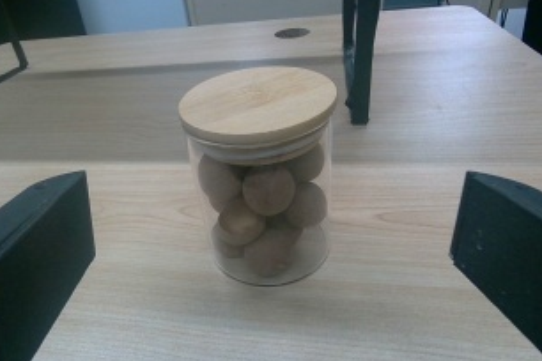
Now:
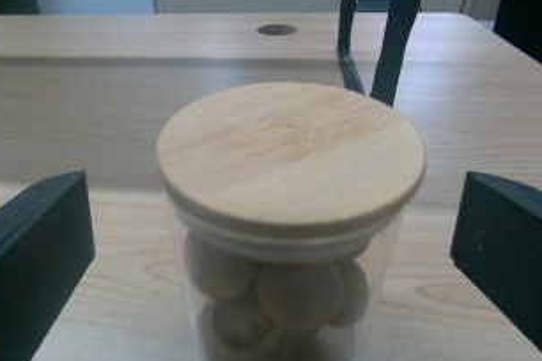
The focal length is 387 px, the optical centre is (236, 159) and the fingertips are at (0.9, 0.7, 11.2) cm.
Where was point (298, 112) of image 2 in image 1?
[266, 83]
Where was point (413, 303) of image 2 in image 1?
[371, 224]
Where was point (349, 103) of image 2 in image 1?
[300, 76]
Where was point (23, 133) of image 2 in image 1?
[85, 127]
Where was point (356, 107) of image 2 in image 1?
[304, 77]
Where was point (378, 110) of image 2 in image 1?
[316, 79]
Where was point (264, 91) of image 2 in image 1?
[249, 73]
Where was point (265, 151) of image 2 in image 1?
[241, 103]
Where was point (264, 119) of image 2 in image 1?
[244, 88]
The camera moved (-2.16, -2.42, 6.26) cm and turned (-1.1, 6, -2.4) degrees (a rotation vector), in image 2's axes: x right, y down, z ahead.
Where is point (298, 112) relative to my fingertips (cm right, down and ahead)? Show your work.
In image 1: (266, 83)
Lens distortion: small
Corrected for the turn = (266, 83) rotated by (1.1, -6, 2.4) degrees = (229, 76)
Shift in x = 229 - 298 = -69 px
Pixels from centre = 229 - 236 = -7 px
Depth = (focal length * move right - pixels from centre * move ahead) / shift = (387 * (-2.16) - (-7) * 6.26) / (-69) = (-835.92 - (-43.82)) / (-69) = -792.1 / (-69) = 11.5 cm
Right of the camera = (x - centre x) * depth / focal length = (298 - 236) * 11.5 / 387 = 1.8 cm
Down from the camera = (y - centre y) * depth / focal length = (112 - 159) * 11.5 / 387 = -1.4 cm
Offset = (right, down, depth) - fingertips = (1.8, -1.4, 11.5) - (0.9, 0.7, 11.2) = (0.9, -2.1, 0.3) cm
If I closed now, would that point be between the fingertips? no
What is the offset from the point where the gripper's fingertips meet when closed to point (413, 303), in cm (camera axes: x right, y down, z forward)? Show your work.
In image 1: (371, 224)
Lens distortion: small
Corrected for the turn = (371, 224) rotated by (1.1, -6, 2.4) degrees = (324, 219)
Shift in x = 324 - 413 = -89 px
Pixels from centre = 324 - 236 = 88 px
Depth = (focal length * move right - pixels from centre * move ahead) / shift = (387 * (-2.16) - 88 * 6.26) / (-89) = (-835.92 - 550.88) / (-89) = -1386.8 / (-89) = 15.6 cm
Right of the camera = (x - centre x) * depth / focal length = (413 - 236) * 15.6 / 387 = 7.1 cm
Down from the camera = (y - centre y) * depth / focal length = (303 - 159) * 15.6 / 387 = 5.8 cm
Offset = (right, down, depth) - fingertips = (7.1, 5.8, 15.6) - (0.9, 0.7, 11.2) = (6.2, 5.1, 4.4) cm
If I closed now, would that point be between the fingertips? no
